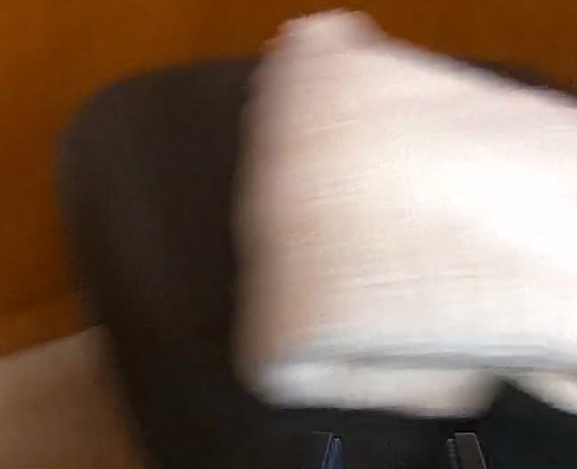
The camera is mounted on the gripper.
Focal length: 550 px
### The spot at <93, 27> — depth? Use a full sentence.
The distance from the camera to the spot at <93, 27> is 48.4 cm.

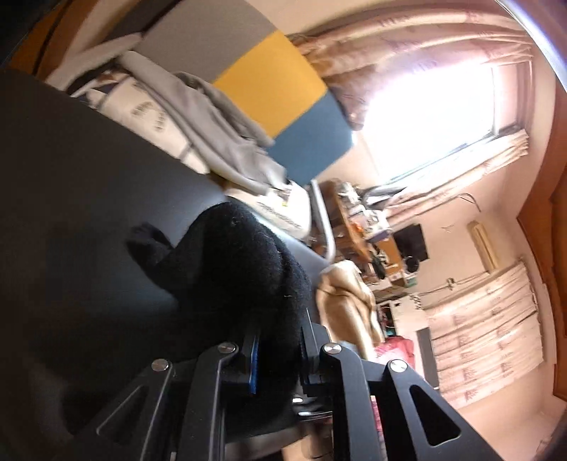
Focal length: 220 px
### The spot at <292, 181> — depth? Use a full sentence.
The distance from the camera to the spot at <292, 181> is 112.7 cm.

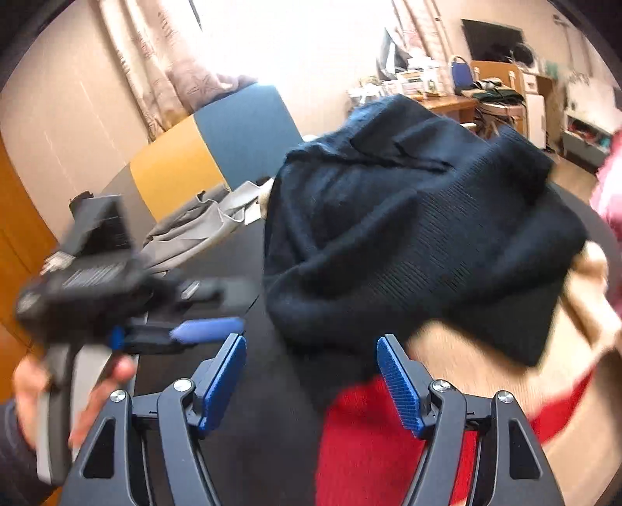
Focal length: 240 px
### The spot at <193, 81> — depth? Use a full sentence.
The distance from the camera to the spot at <193, 81> is 73.5 cm.

